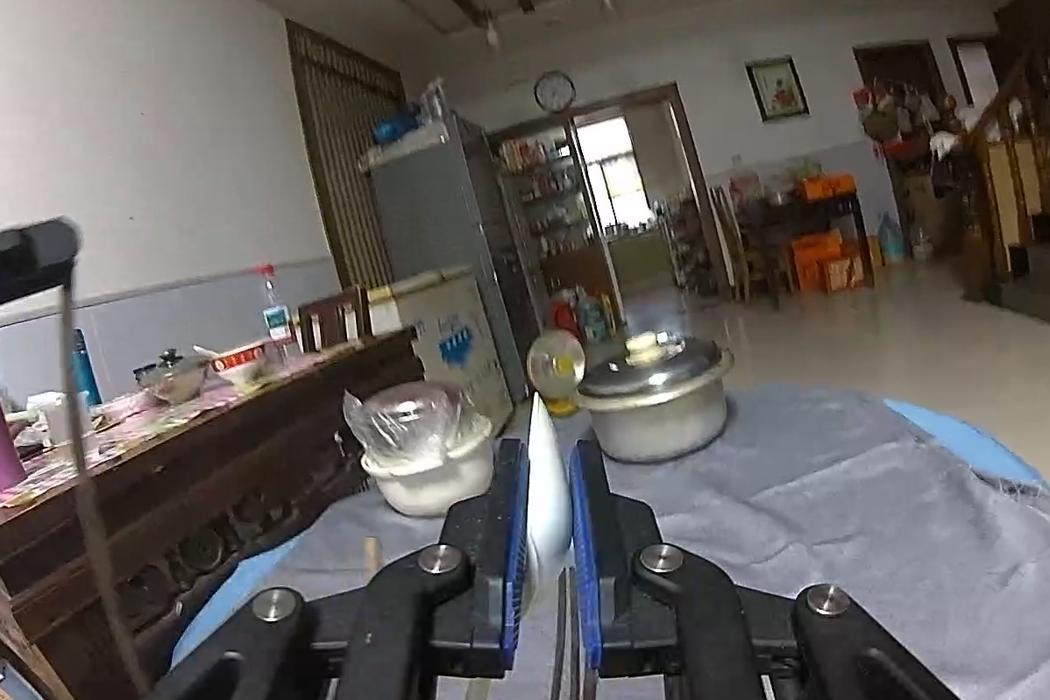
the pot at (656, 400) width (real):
19.1 centimetres
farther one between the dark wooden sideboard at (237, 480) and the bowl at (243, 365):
the bowl
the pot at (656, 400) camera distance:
60.7 centimetres
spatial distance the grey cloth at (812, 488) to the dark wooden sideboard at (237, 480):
68.8 centimetres
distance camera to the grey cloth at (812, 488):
46.7 centimetres
